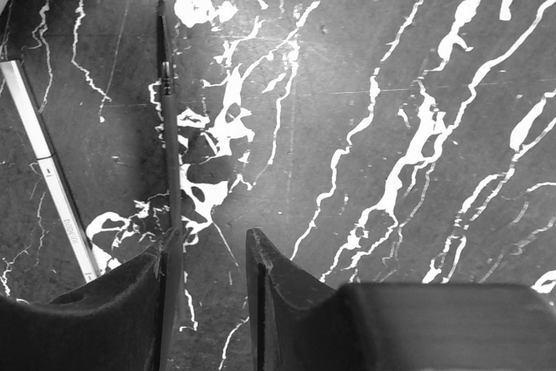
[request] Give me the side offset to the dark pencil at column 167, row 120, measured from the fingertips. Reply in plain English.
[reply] About 20 mm to the left, I think.
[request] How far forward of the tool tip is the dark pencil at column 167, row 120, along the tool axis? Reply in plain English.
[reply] About 44 mm along the axis.
